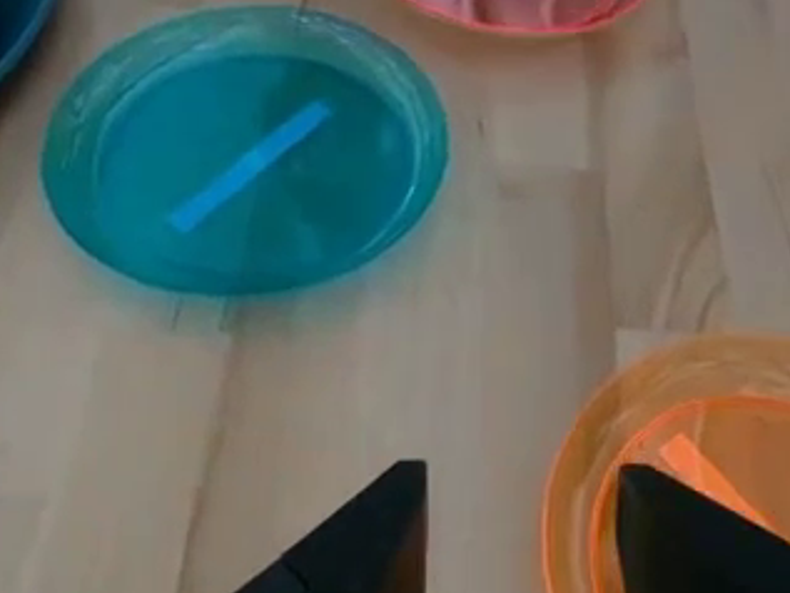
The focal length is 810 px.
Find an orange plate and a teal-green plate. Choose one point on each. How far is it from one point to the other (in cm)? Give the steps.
Orange plate: at (768, 419), depth ≈ 28.0 cm
Teal-green plate: at (242, 160), depth ≈ 32.4 cm
Difference in the image plane ≈ 22.0 cm
Depth difference = 32.4 − 28.0 = 4.4 cm
Straight-line distance = √(difference in the image plane² + depth difference²) = √(22.0² + 4.4²) = 22.4 cm
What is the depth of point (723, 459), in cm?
27.1
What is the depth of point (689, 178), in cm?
33.9
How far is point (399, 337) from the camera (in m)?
0.288
